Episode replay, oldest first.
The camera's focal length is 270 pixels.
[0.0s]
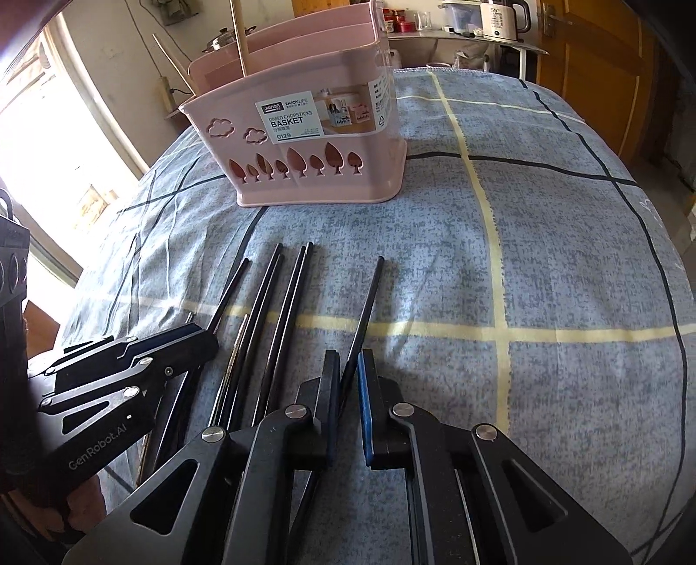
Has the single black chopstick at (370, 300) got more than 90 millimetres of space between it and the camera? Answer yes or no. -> Yes.
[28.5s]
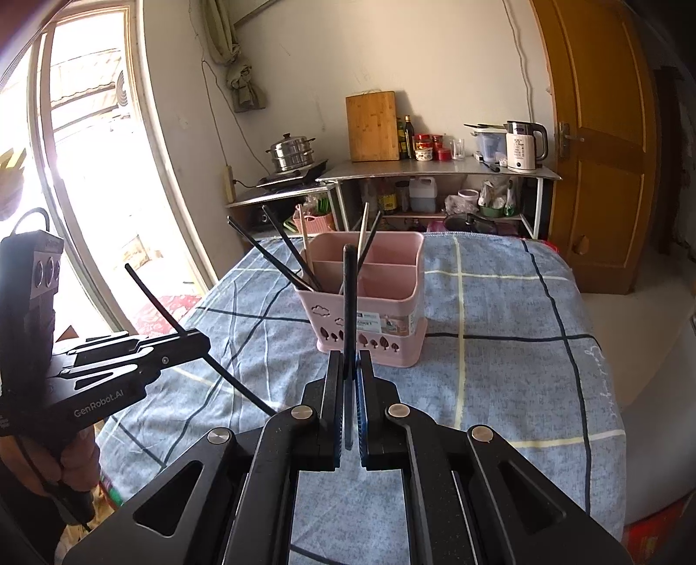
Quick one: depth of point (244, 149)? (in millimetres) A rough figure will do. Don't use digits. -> One thousand five hundred forty-one millimetres.
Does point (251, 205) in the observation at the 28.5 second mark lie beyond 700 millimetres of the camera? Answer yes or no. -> Yes.
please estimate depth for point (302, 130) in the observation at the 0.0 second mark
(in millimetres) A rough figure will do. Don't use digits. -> One hundred forty-six millimetres.
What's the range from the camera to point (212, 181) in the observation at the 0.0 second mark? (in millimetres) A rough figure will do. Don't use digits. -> Two hundred fifty-seven millimetres.
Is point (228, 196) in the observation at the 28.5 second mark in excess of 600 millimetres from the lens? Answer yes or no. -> Yes.
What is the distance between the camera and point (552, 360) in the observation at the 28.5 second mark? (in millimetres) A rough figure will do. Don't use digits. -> Two hundred sixty-eight millimetres.
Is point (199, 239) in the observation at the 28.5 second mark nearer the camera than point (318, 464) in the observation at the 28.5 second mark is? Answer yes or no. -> No.
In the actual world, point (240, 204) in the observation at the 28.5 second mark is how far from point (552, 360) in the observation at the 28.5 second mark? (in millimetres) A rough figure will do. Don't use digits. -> One thousand six hundred forty-seven millimetres.
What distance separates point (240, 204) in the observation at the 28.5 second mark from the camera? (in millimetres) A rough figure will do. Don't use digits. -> One thousand four hundred eighty-six millimetres.
